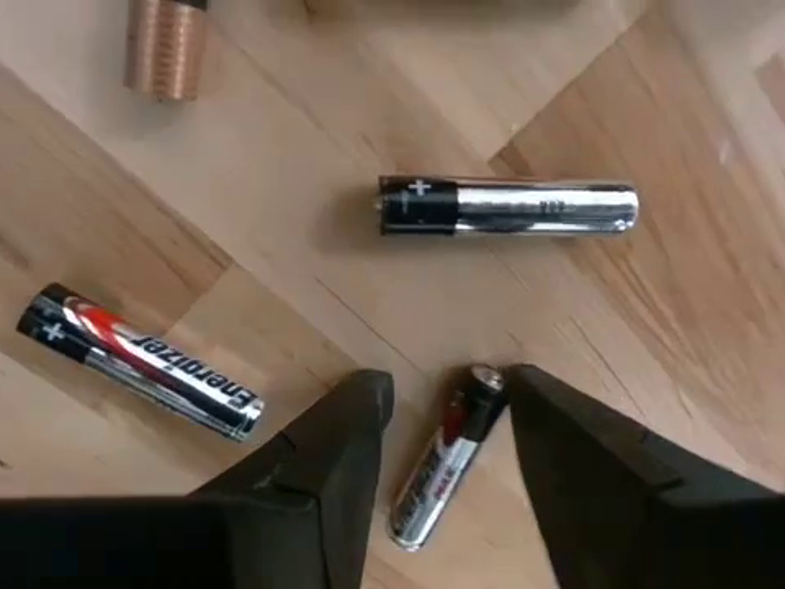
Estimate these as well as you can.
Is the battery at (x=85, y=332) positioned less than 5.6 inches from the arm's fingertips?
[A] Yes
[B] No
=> A
